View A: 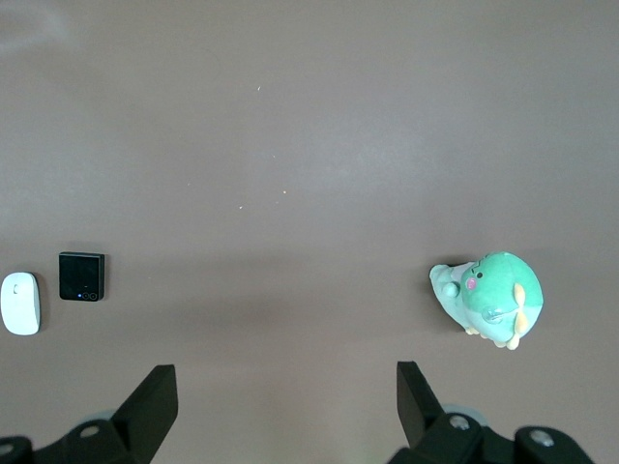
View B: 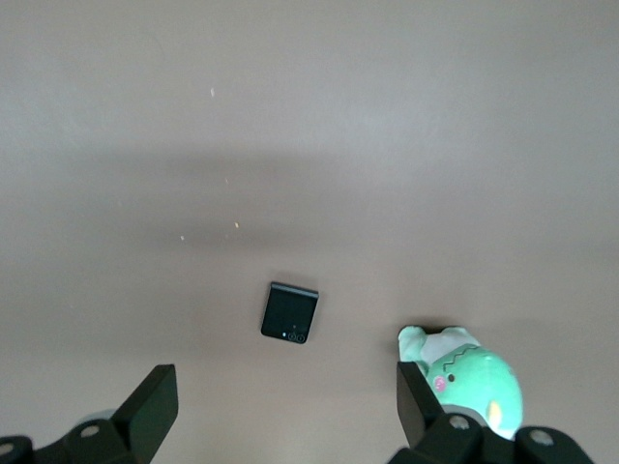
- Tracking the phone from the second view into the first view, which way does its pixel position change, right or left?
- left
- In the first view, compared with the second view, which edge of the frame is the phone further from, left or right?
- right
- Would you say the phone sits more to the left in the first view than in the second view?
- yes
